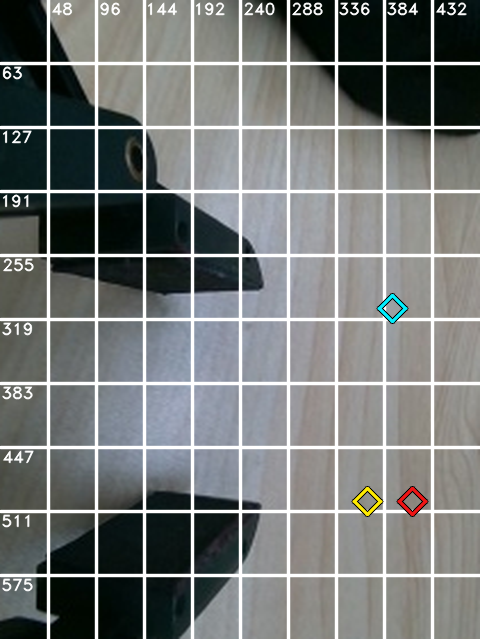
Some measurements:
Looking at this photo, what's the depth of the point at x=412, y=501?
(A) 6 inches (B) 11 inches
(A) 6 inches
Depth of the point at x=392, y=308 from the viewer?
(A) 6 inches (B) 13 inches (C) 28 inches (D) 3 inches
(A) 6 inches
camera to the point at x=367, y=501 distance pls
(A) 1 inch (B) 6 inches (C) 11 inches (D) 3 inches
(B) 6 inches
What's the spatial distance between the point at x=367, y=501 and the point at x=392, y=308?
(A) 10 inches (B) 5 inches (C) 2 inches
(C) 2 inches
